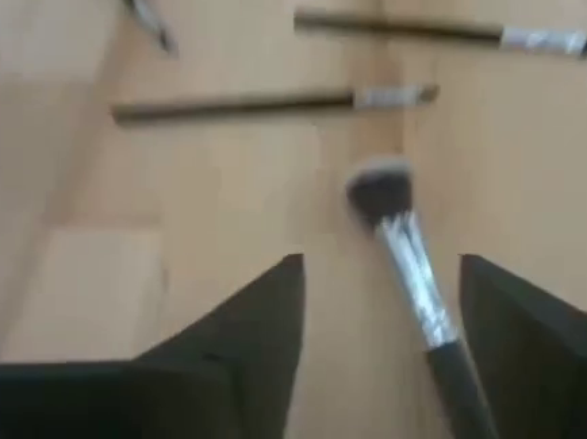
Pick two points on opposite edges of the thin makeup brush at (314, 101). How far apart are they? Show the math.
Real span: about 14.3 cm
Endpoints: (112, 113), (435, 95)
Span in pixels = sqrt((435 - 112)^2 + (113 - 95)^2) = 324 px
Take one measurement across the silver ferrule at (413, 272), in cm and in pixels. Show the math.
Real span: about 4.8 cm
Endpoints: (394, 218), (440, 346)
Span in pixels = sqrt((440 - 394)^2 + (346 - 218)^2) = 136 px
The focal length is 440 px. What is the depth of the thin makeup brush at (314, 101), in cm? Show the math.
Depth = focal length * real span / span in pixels = 440 * 14.3 / 324 = 19.4 cm
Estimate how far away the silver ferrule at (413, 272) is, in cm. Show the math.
Depth = focal length * real span / span in pixels = 440 * 4.8 / 136 = 15.5 cm
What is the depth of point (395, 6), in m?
0.230
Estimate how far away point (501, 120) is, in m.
0.192
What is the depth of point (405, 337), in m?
0.145
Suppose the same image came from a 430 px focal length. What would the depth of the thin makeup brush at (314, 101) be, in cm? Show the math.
Depth = focal length * real span / span in pixels = 430 * 14.3 / 324 = 19.0 cm
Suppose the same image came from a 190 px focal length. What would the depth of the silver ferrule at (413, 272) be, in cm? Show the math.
Depth = focal length * real span / span in pixels = 190 * 4.8 / 136 = 6.7 cm
